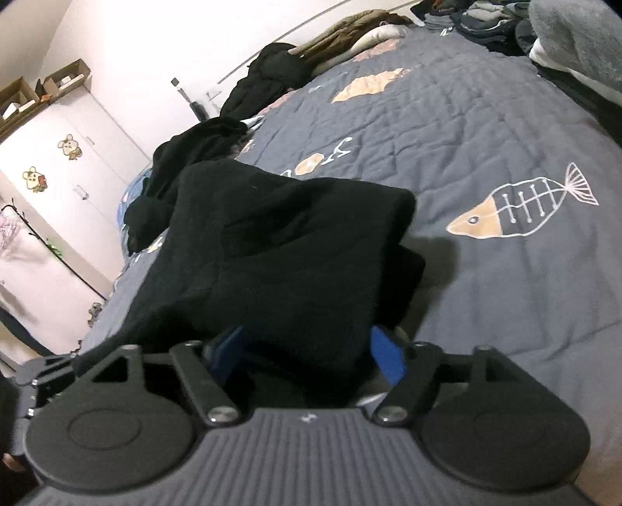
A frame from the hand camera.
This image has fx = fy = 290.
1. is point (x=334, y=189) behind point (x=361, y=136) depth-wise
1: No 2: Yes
1
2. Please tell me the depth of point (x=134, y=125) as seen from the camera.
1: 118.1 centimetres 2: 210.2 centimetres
2
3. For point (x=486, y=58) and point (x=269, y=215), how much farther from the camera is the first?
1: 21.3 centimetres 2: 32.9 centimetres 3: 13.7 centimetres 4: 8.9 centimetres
1
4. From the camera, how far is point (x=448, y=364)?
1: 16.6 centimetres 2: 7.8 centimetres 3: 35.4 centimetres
2
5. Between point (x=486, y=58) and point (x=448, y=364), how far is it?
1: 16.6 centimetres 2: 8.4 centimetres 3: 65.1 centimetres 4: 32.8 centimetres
3
